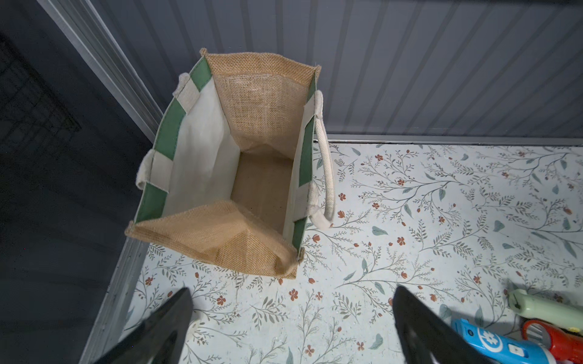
Measured only along the gripper's pointing direction, how far away from the fingertips is the tote bag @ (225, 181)?
Options: 12.7 inches | 6.9 inches
12.7 inches
does the gripper need to shift left to line up with the tote bag
Options: Yes | No
Yes
